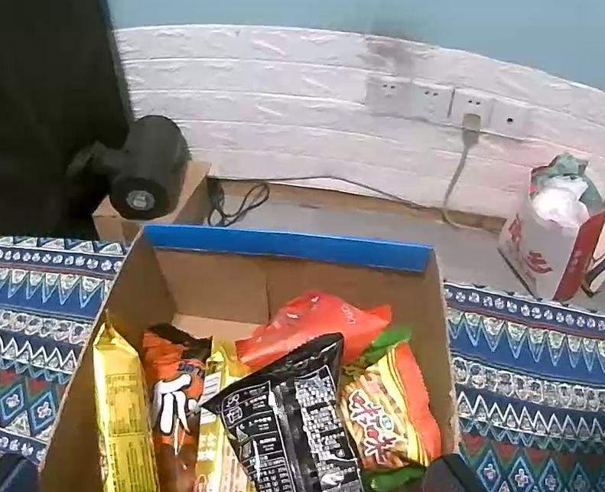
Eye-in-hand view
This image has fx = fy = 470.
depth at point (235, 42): 33.1 in
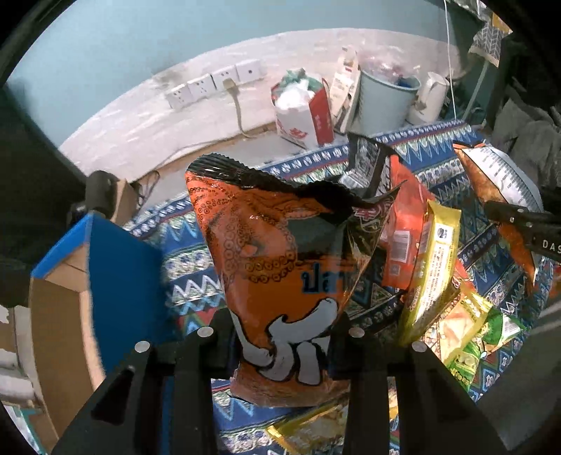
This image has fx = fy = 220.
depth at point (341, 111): 26.7 in
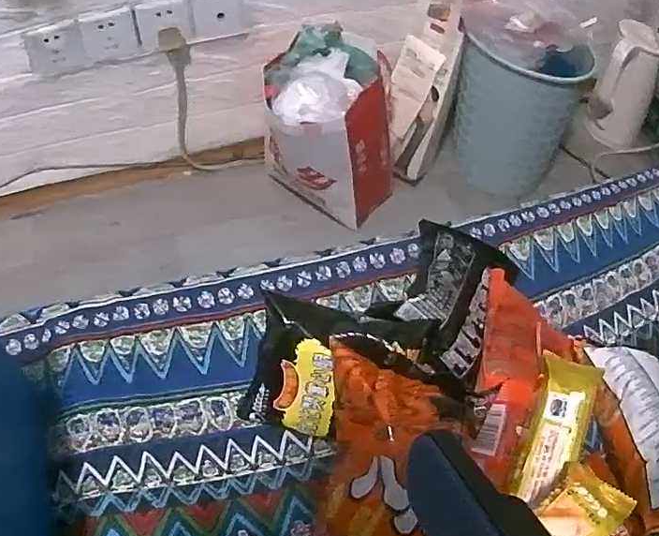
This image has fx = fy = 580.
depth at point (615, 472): 13.2 in
